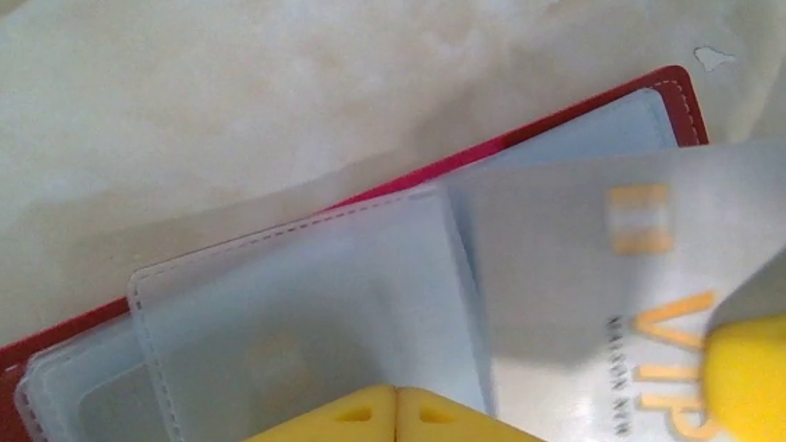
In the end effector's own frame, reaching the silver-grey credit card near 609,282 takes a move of 3.4 cm to the right, 2.4 cm up and 0.5 cm forward.
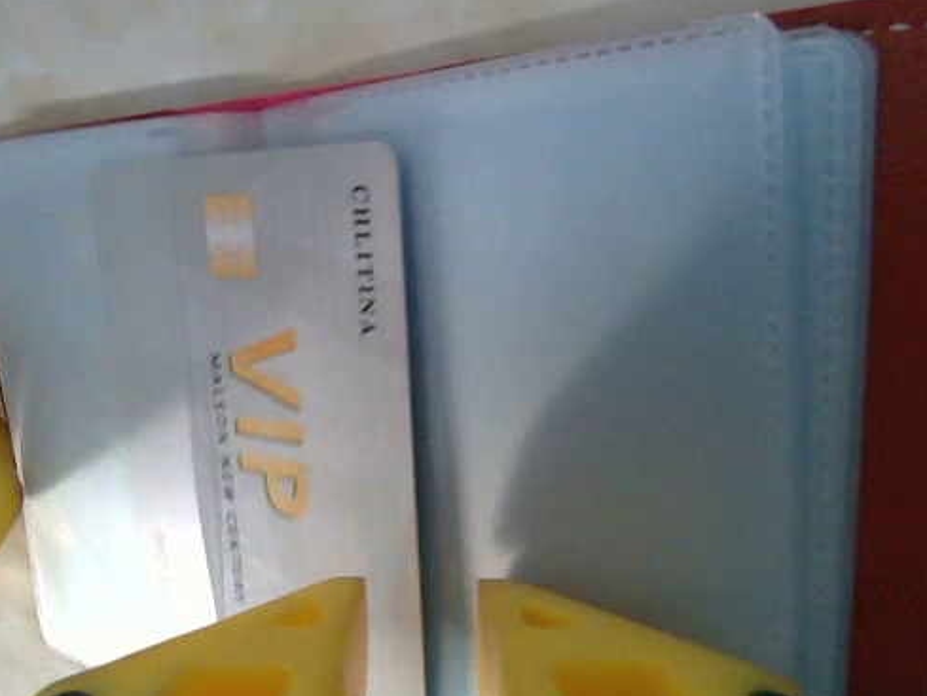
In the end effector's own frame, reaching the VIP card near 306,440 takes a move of 1.6 cm to the left, 1.6 cm up and 1.6 cm forward.
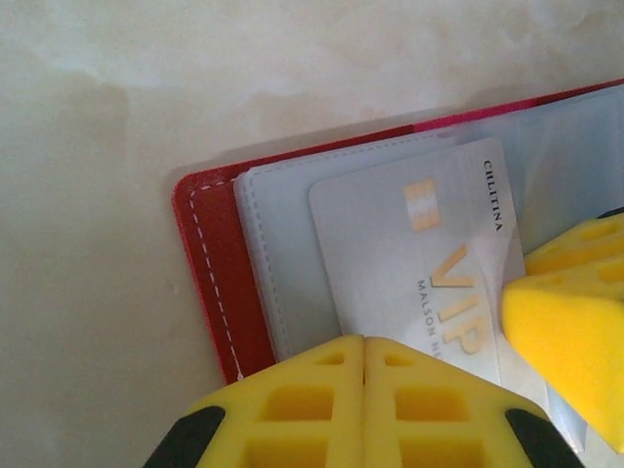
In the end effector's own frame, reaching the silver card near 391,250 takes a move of 0.6 cm to the right, 1.7 cm up and 1.7 cm forward.
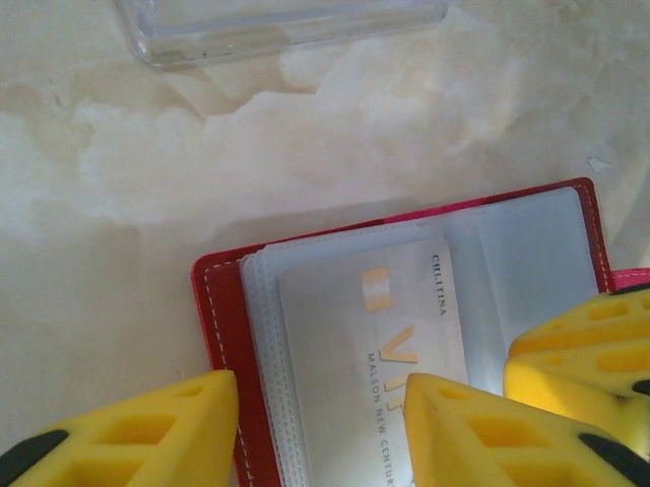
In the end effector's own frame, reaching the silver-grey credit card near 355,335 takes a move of 0.9 cm to the right, 0.5 cm up and 1.5 cm forward.
